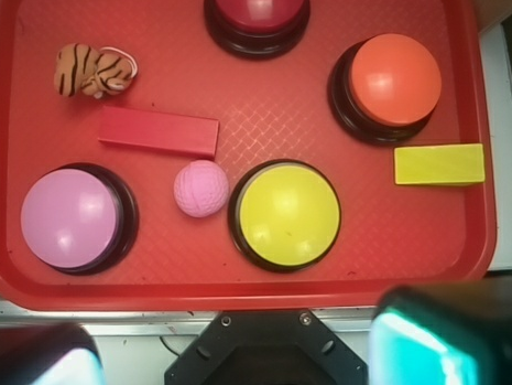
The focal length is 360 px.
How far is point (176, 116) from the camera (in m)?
0.276
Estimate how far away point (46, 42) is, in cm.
29.1
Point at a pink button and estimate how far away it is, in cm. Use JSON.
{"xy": [73, 218], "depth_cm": 25.2}
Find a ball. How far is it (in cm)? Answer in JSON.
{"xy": [200, 188], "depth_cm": 24.9}
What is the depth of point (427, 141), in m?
0.291
